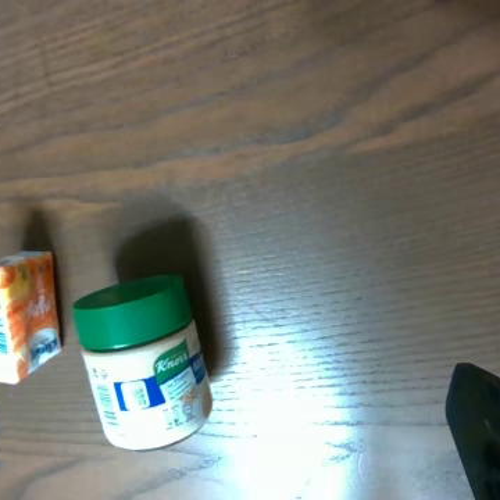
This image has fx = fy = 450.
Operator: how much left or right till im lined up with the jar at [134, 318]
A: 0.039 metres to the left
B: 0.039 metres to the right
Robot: A: 0.039 metres to the left
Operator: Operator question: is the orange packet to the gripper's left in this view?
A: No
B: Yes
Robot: B: Yes
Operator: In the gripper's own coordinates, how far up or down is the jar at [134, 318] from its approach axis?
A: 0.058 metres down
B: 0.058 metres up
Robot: A: 0.058 metres down
